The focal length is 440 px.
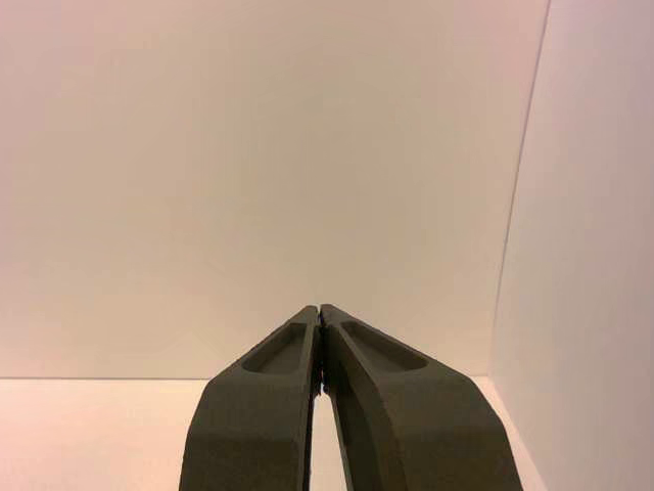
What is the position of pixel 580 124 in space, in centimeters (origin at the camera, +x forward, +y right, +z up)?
(42.4, 23.8, 11.4)

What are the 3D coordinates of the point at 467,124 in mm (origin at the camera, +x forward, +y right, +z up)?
(501, 158, 137)

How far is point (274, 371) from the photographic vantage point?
89mm

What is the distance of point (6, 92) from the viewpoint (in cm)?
46.0

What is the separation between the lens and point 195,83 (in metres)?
0.465

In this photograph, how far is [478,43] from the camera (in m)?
0.468

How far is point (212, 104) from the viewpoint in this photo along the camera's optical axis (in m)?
0.475

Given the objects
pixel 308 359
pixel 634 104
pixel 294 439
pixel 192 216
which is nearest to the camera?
pixel 294 439

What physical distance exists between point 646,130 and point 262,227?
0.380m

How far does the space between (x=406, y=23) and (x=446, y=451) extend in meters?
0.470

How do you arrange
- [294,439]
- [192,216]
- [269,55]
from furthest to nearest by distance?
[192,216] > [269,55] > [294,439]

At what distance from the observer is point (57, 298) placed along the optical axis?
0.558 meters

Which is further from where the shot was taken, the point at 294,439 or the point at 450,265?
the point at 450,265

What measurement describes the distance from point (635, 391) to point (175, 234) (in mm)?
489

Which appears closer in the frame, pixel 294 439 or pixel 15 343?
pixel 294 439

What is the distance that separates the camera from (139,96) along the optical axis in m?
0.468

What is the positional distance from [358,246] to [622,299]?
0.890 ft

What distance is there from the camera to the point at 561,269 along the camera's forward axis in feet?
1.523

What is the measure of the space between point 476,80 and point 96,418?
2.091 ft

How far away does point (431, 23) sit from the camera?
45.7 centimetres

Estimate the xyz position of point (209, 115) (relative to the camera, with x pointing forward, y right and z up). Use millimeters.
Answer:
(479, -132, 147)

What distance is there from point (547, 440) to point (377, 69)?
45.1 centimetres

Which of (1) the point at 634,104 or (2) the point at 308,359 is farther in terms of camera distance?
(1) the point at 634,104
